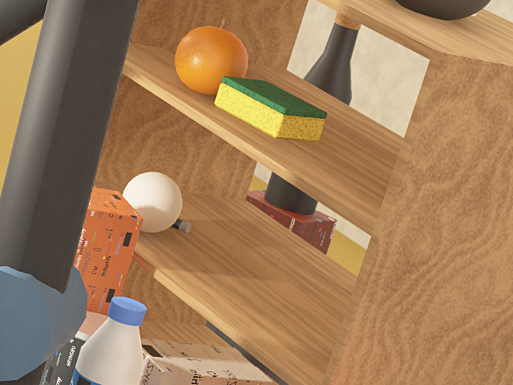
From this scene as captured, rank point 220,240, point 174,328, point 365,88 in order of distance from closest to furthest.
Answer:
point 220,240 < point 174,328 < point 365,88

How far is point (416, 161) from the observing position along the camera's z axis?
1.58m

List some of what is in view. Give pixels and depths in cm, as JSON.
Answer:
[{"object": "sponge", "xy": [270, 109], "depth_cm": 179.2}, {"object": "ball", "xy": [155, 200], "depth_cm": 189.2}]

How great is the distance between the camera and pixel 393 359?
5.392 ft

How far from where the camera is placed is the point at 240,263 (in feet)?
6.30

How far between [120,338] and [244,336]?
0.355 feet

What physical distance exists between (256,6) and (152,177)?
0.26 metres

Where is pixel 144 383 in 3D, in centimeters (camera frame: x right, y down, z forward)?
(-10.1, 17.3, 184.8)

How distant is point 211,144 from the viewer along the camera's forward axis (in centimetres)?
210.7

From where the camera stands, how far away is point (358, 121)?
1.98 m

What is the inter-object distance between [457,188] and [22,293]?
1.147 feet

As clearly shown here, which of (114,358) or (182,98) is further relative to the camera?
(182,98)

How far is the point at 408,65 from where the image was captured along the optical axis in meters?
5.63

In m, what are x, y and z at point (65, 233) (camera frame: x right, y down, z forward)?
(-0.147, 0.031, 1.577)

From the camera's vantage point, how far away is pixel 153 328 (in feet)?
6.99

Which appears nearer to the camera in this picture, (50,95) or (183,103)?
(50,95)

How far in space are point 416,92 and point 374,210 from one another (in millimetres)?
3982

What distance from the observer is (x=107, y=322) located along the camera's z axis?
168.4 cm
